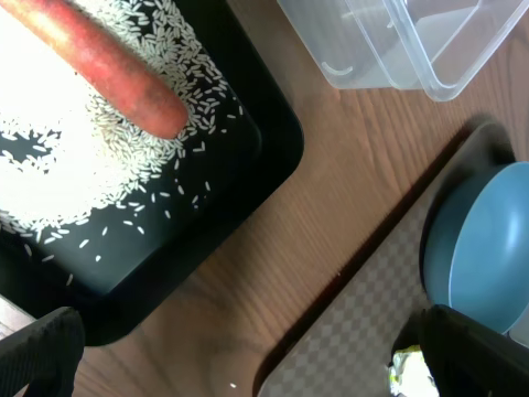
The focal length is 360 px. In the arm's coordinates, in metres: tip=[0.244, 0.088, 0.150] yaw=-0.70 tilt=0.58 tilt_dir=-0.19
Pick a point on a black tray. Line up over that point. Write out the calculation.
Black tray: pixel (116, 296)
Going straight down, the gripper lands at: (130, 210)
Offset right in the picture ≈ -0.013 m
Offset up in the picture ≈ -0.055 m
Picture right, in the arm's axes = (cos(yaw), sin(yaw)) = (cos(-0.70), sin(-0.70)) = (0.765, -0.644)
Picture up, in the arm's axes = (-sin(yaw), cos(yaw)) = (0.644, 0.765)
Move = offset right × picture right + offset up × picture up = -0.013 × (0.765, -0.644) + (-0.055) × (0.644, 0.765) = (-0.045, -0.034) m
Target = tip + move = (0.244, 0.088) + (-0.045, -0.034) = (0.199, 0.054) m
Length of the move = √((-0.045)² + (-0.034)²) = 0.056 m
Lined up already (within 0.02 m)? 0.056 ≥ 0.02, so no
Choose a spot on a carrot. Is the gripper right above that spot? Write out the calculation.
Carrot: pixel (138, 94)
Going straight down, the gripper lands at: (130, 210)
Offset right in the picture ≈ 0.002 m
Offset up in the picture ≈ 0.069 m
Picture right, in the arm's axes = (cos(yaw), sin(yaw)) = (cos(-0.70), sin(-0.70)) = (0.765, -0.644)
Picture up, in the arm's axes = (-sin(yaw), cos(yaw)) = (0.644, 0.765)
Move = offset right × picture right + offset up × picture up = 0.002 × (0.765, -0.644) + 0.069 × (0.644, 0.765) = (0.046, 0.051) m
Target = tip + move = (0.244, 0.088) + (0.046, 0.051) = (0.290, 0.139) m
Length of the move = √(0.046² + 0.051²) = 0.069 m
Lined up (within 0.02 m)? 0.069 ≥ 0.02, so no
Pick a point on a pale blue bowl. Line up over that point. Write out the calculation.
Pale blue bowl: pixel (490, 232)
Going straight down, the gripper lands at: (130, 210)
Offset right in the picture ≈ 0.415 m
Offset up in the picture ≈ -0.065 m
Picture right, in the arm's axes = (cos(yaw), sin(yaw)) = (cos(-0.70), sin(-0.70)) = (0.765, -0.644)
Picture up, in the arm's axes = (-sin(yaw), cos(yaw)) = (0.644, 0.765)
Move = offset right × picture right + offset up × picture up = 0.415 × (0.765, -0.644) + (-0.065) × (0.644, 0.765) = (0.276, -0.317) m
Target = tip + move = (0.244, 0.088) + (0.276, -0.317) = (0.520, -0.229) m
Length of the move = √(0.276² + (-0.317)²) = 0.420 m
Lined up already (within 0.02 m)? 0.420 ≥ 0.02, so no
